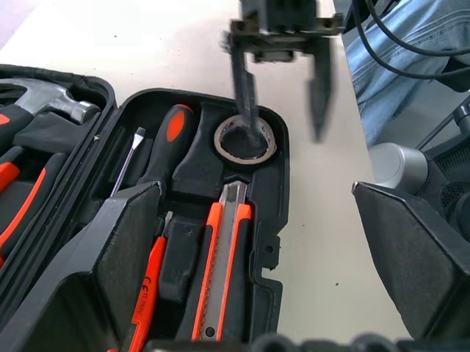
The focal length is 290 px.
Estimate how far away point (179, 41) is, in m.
0.335
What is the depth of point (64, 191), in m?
0.192
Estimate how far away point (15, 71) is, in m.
0.253
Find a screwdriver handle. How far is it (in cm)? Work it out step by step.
Location: (172, 142)
Endpoints: (154, 142), (184, 153)
Apparent size = sqrt((184 - 154)^2 + (153 - 142)^2) = 32 px
Actual size: about 2.4 cm
Distance = focal length * actual size / apparent size = 290 * 2.4 / 32 = 21.8 cm
